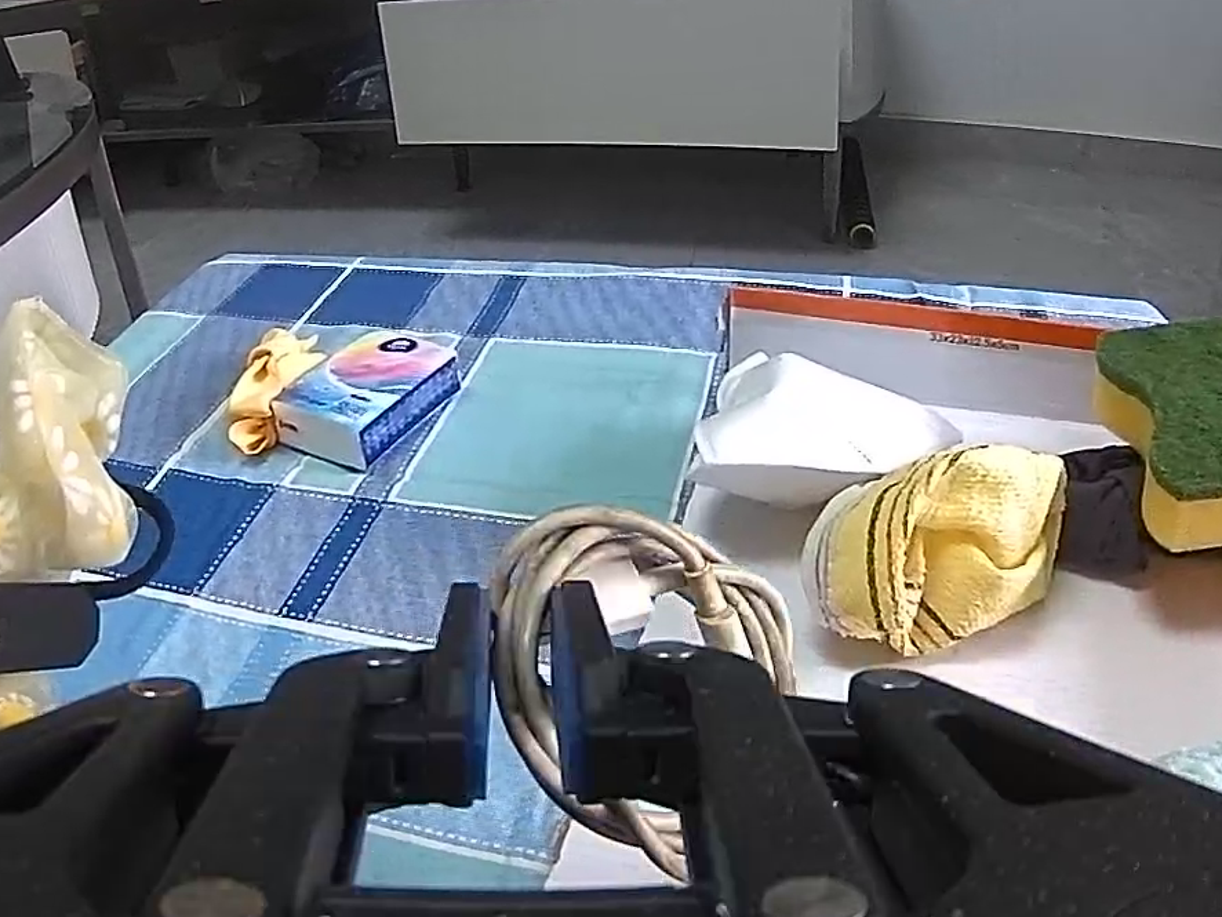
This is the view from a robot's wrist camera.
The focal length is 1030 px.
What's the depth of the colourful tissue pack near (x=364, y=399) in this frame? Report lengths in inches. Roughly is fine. 17 in.
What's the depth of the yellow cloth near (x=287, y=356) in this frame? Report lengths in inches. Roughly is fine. 18 in.
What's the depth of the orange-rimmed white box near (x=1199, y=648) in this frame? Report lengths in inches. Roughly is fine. 11 in.
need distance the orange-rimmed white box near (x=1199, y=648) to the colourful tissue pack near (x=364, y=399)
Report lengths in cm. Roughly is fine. 34 cm.
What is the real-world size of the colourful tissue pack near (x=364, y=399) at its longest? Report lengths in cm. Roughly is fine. 8 cm.
